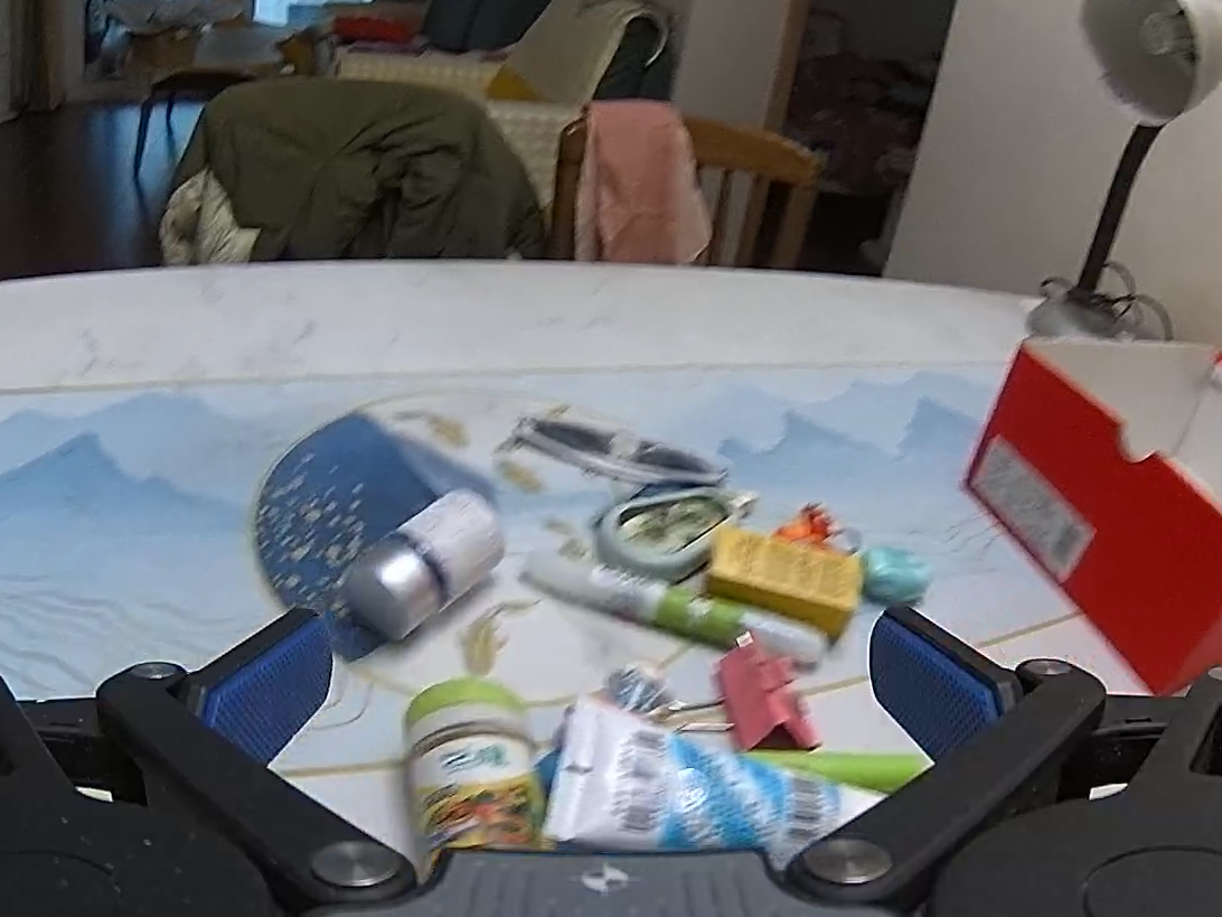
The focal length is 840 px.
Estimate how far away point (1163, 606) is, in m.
0.38
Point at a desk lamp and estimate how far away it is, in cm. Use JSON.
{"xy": [1167, 40], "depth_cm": 55.9}
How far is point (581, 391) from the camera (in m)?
0.57
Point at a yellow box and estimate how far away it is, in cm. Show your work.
Location: (800, 581)
Edges: (711, 564), (859, 601)
Size in pixels = √((859 - 711)² + (601 - 564)²) = 153 px
Physical size ≈ 7.3 cm
Depth = focal length × physical size / size in pixels = 840 × 7.3 / 153 = 40.1 cm
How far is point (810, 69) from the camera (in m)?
4.12
